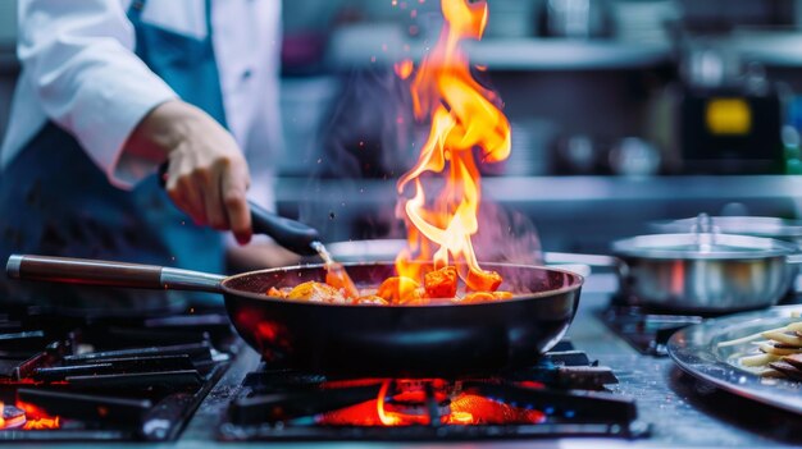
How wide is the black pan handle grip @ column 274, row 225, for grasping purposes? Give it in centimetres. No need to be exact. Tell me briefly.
Roughly 2cm.
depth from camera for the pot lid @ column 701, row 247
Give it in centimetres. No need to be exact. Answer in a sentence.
It's roughly 127cm from the lens.
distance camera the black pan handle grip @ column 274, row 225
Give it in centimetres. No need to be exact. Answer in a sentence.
The camera is 109cm from the black pan handle grip @ column 274, row 225.
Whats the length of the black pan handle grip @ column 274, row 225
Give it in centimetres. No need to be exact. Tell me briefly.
Around 16cm, longest side.
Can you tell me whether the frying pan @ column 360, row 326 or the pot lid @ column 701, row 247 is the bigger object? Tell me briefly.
Going with the frying pan.
